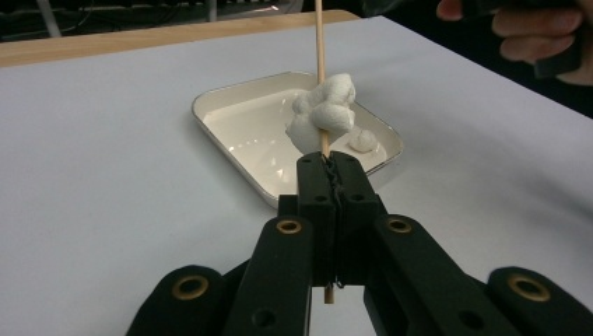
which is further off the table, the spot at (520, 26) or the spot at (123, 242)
The spot at (520, 26)
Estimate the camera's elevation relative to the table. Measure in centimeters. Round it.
18 centimeters
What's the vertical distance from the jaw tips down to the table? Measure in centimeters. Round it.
10 centimeters
